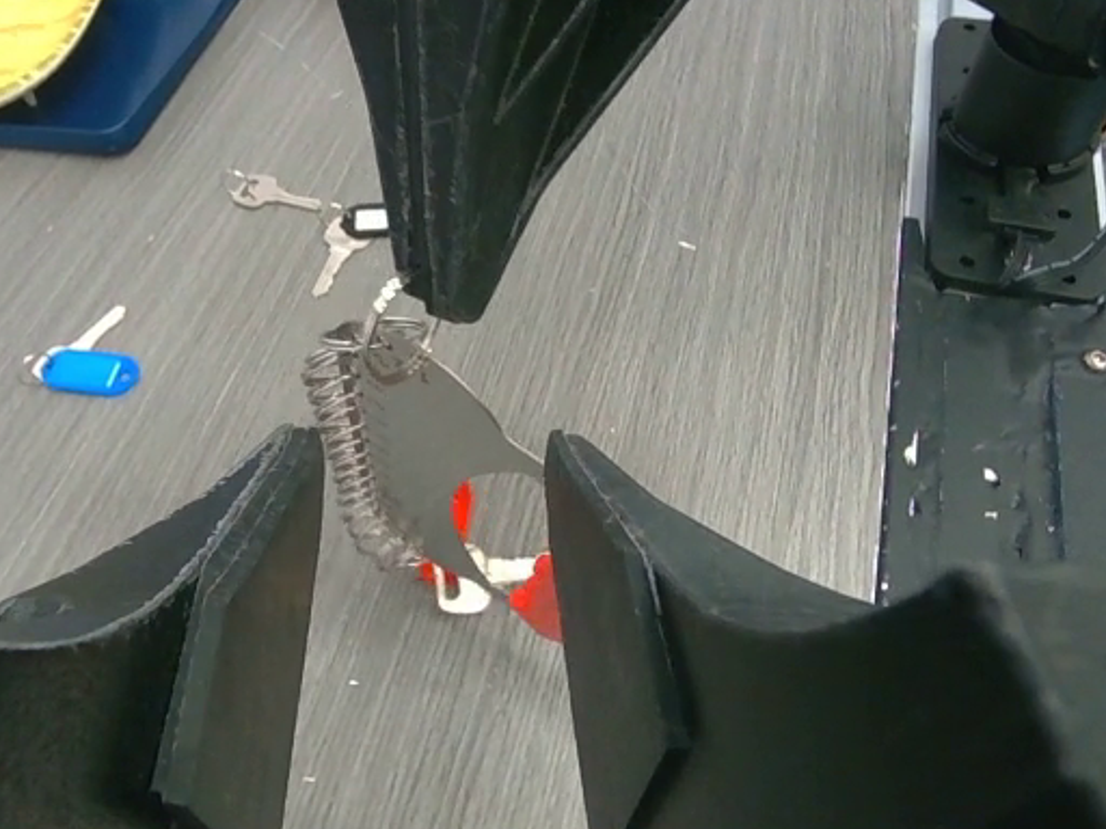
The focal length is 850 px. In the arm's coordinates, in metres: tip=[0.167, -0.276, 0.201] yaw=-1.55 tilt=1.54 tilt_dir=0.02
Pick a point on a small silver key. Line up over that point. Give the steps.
Small silver key: pixel (342, 242)
Going straight down, the gripper lands at: (509, 721)
Error right in the picture ≈ -0.074 m
Error up in the picture ≈ 0.234 m
Picture right, in the arm's axes = (cos(yaw), sin(yaw)) = (cos(-1.55), sin(-1.55)) = (0.021, -1.000)
Picture up, in the arm's axes = (-sin(yaw), cos(yaw)) = (1.000, 0.021)
Move = error right · picture right + error up · picture up = -0.074 · (0.021, -1.000) + 0.234 · (1.000, 0.021) = (0.232, 0.079) m
New position = tip + move = (0.167, -0.276) + (0.232, 0.079) = (0.399, -0.197) m
Length of the move = √(0.232² + 0.079²) = 0.245 m
Lined up before moving (within 0.02 m)? 0.245 ≥ 0.02, so no
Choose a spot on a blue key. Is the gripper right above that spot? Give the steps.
Blue key: pixel (91, 372)
Going straight down, the gripper lands at: (509, 721)
Error right in the picture ≈ -0.190 m
Error up in the picture ≈ 0.160 m
Picture right, in the arm's axes = (cos(yaw), sin(yaw)) = (cos(-1.55), sin(-1.55)) = (0.021, -1.000)
Picture up, in the arm's axes = (-sin(yaw), cos(yaw)) = (1.000, 0.021)
Move = error right · picture right + error up · picture up = -0.190 · (0.021, -1.000) + 0.160 · (1.000, 0.021) = (0.156, 0.193) m
New position = tip + move = (0.167, -0.276) + (0.156, 0.193) = (0.323, -0.083) m
Length of the move = √(0.156² + 0.193²) = 0.248 m
Lined up (within 0.02 m)? 0.248 ≥ 0.02, so no
